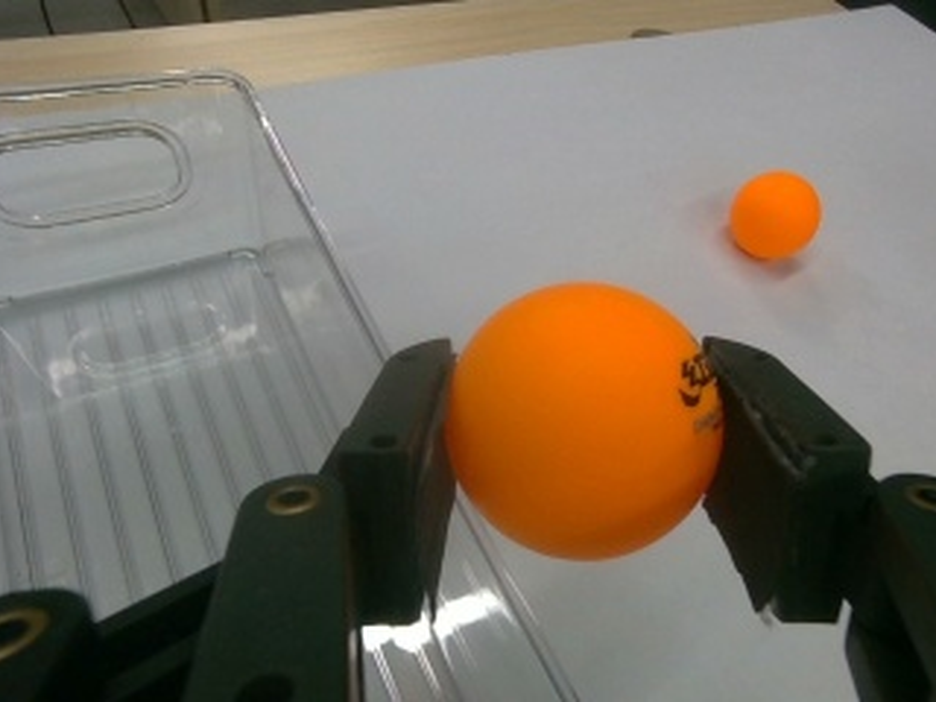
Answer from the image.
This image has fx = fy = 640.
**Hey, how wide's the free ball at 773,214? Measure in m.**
My estimate is 0.039m.

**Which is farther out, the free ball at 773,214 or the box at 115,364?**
The free ball is more distant.

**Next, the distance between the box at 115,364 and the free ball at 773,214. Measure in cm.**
26.6cm or so.

